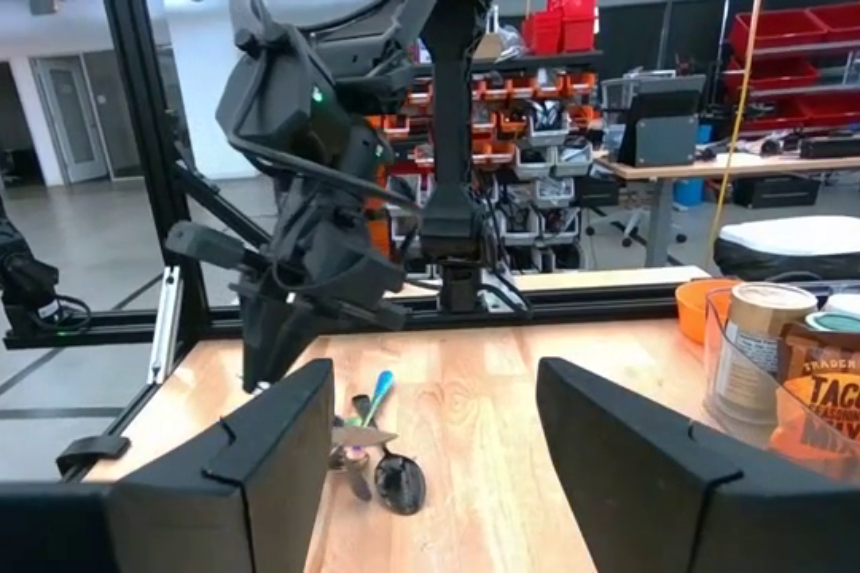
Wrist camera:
Please tell me if, in the camera image, the end effector must shift up or down to be aimed at the orange-brown packet. Answer: Down, as the camera sees it.
How far ahead of the fingertips is the orange-brown packet, measured along the gripper's pointing direction in inches? Answer: Something like 8 inches.
Lateral shift needed to align the end effector with the orange-brown packet in inches? Answer: Should be 12 inches to the right.
